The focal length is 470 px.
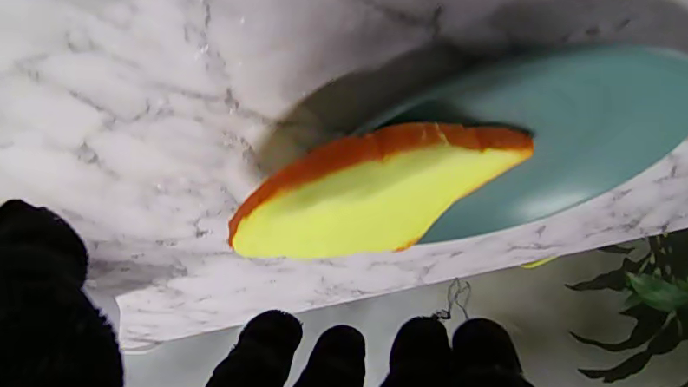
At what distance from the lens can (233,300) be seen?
45.9 cm

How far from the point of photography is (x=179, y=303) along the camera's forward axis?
0.44 metres

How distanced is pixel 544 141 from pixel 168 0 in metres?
0.19

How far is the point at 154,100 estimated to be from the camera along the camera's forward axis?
0.563ft

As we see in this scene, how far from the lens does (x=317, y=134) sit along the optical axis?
0.21 m

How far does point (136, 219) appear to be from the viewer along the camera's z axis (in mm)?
260

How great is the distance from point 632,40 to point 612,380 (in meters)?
0.62

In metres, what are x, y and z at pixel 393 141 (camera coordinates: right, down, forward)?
(0.018, -0.020, 0.181)

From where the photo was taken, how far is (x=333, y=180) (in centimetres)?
18.5

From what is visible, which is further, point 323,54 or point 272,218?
point 272,218

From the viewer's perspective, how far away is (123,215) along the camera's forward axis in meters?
0.25

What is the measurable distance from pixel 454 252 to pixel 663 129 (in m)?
0.22

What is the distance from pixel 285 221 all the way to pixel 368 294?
13.14 inches

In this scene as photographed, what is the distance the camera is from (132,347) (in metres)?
0.59

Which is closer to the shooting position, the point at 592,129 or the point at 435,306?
the point at 592,129

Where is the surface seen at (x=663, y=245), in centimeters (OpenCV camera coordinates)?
(46.0, 7.5, 74.5)

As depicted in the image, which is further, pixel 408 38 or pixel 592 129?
pixel 592 129

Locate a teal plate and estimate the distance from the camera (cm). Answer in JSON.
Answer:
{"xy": [593, 114], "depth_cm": 22.4}
